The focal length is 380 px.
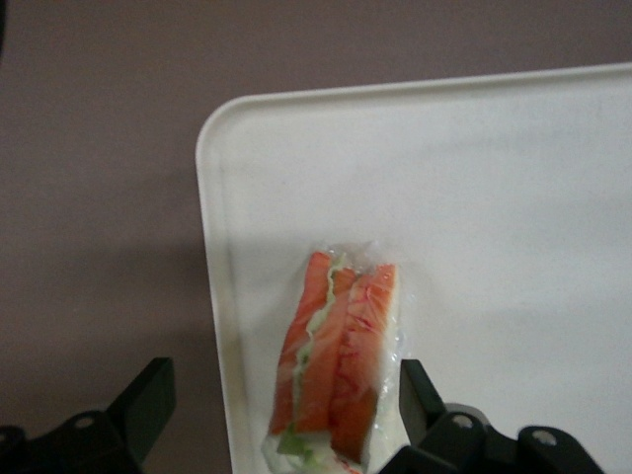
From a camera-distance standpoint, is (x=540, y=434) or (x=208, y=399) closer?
(x=540, y=434)

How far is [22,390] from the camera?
0.253 metres

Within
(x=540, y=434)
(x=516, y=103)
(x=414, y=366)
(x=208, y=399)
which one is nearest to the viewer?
(x=540, y=434)

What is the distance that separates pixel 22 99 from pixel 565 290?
348 millimetres

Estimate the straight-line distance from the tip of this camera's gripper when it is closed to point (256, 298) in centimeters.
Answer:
8.0

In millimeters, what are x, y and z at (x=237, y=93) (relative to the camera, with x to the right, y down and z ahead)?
(-48, -88, 224)

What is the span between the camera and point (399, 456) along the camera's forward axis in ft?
0.278

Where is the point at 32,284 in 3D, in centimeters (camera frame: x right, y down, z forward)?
(-18.4, 2.7, 24.4)

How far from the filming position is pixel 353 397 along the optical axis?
14.9 cm

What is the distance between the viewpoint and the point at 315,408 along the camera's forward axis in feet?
0.480

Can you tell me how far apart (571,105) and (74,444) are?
0.272 meters

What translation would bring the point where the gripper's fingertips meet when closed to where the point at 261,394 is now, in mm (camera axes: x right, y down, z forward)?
(-25, 45, 81)

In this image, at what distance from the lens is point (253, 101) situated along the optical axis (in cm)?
21.8

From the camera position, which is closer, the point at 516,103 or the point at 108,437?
the point at 108,437

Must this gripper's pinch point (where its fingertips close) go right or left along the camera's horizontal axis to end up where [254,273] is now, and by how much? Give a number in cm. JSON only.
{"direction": "left", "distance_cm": 2.7}

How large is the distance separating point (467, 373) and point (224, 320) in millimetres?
156

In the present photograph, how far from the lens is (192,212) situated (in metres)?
0.234

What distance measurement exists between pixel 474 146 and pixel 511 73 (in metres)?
0.044

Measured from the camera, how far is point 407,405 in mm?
134

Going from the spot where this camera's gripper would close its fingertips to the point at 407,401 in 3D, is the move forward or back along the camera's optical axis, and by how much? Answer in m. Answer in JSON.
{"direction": "back", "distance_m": 0.029}

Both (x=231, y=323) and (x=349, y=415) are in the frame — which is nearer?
(x=349, y=415)

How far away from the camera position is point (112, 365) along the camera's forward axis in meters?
0.249

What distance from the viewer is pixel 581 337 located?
0.235 metres

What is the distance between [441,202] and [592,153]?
9.1 centimetres

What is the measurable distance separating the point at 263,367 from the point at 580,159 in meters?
0.228

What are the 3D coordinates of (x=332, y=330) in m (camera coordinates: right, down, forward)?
(0.006, 0.041, 0.177)

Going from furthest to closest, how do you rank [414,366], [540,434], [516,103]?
[516,103], [414,366], [540,434]
